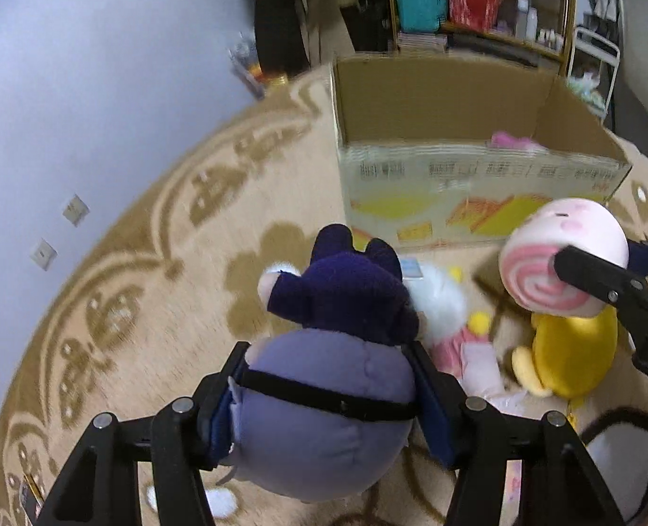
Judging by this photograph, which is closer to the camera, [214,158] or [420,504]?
[420,504]

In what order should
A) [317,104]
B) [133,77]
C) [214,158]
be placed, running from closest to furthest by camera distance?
[214,158] < [317,104] < [133,77]

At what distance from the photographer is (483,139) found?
0.285m

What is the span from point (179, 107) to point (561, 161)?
120.8cm

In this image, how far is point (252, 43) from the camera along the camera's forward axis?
35.81 inches

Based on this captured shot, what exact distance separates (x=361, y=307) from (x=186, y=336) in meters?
0.185

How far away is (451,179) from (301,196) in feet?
0.530

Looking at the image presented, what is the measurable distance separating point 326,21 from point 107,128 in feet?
2.939

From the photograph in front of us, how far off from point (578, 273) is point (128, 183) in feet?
4.022

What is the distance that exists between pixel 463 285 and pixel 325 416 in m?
0.183

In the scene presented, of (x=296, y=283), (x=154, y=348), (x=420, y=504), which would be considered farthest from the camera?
(x=154, y=348)

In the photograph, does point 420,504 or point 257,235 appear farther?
point 257,235

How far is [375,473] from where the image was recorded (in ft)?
0.236

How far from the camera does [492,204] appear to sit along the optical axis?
180mm

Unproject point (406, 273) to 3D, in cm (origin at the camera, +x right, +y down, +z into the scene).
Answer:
(5.4, 0.7, 18.4)

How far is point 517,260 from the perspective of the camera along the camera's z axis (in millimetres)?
136

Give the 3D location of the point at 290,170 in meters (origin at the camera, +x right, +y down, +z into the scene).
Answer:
(-0.037, -0.103, 0.311)

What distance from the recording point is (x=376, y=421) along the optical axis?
74 mm

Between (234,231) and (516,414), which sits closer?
(516,414)

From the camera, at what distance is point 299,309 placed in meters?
0.101

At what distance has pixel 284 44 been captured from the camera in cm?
87.3

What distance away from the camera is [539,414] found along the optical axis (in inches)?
5.91

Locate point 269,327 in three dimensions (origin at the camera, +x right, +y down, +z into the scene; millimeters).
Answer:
(-41, 48, 214)
